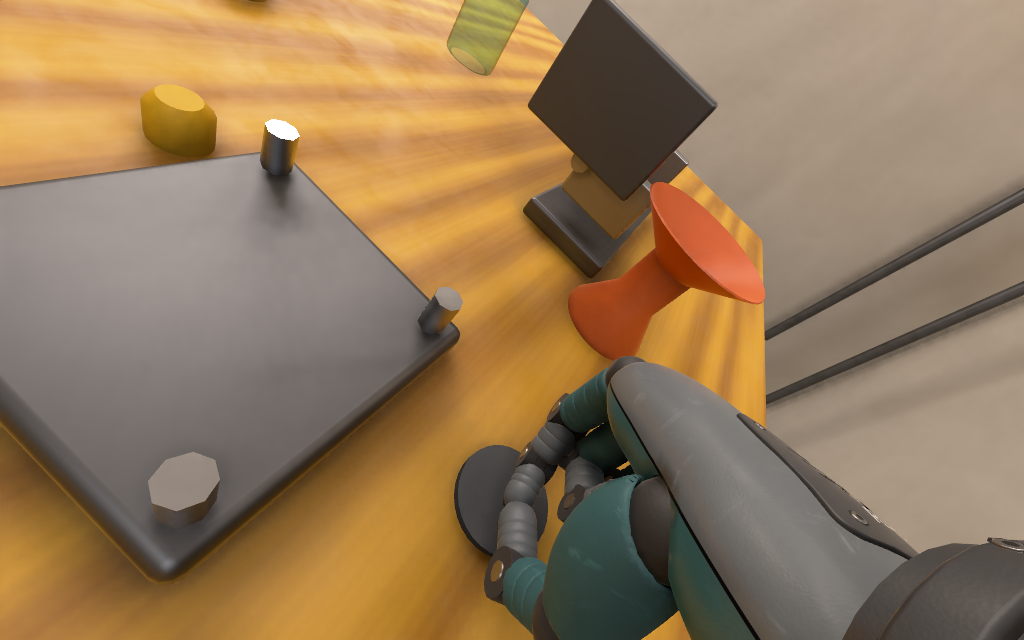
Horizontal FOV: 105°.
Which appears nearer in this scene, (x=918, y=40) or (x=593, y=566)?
(x=593, y=566)

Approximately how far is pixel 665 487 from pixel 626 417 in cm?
2.5

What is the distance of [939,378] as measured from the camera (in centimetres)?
137.8

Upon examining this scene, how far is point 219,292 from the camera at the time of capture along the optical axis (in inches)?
5.87

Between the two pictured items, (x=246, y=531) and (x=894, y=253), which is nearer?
(x=246, y=531)

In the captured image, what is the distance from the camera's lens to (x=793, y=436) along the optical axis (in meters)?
1.689

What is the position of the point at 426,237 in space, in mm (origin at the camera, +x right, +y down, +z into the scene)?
(-55, -54, 257)

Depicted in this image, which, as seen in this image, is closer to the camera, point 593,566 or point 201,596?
point 593,566

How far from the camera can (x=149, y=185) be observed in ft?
0.516

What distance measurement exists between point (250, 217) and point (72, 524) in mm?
120

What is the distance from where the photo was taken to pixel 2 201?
0.128 metres

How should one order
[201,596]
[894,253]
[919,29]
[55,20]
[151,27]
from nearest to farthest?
[201,596] < [55,20] < [151,27] < [919,29] < [894,253]

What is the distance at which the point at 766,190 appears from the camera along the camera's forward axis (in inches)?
61.69

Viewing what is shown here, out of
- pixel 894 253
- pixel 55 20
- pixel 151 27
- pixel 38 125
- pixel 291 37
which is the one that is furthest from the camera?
pixel 894 253

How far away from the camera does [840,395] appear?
166.4 centimetres

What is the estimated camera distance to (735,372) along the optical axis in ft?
1.298

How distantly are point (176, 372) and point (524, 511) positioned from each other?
13.0 centimetres

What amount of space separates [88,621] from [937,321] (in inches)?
73.24

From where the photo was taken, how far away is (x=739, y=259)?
0.908 ft

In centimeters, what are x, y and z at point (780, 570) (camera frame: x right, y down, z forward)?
(4.2, 3.9, 6.2)

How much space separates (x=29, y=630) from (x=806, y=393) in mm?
2294

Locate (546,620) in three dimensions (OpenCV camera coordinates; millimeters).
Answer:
(9, 80, 105)

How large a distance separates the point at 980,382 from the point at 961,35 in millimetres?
1055
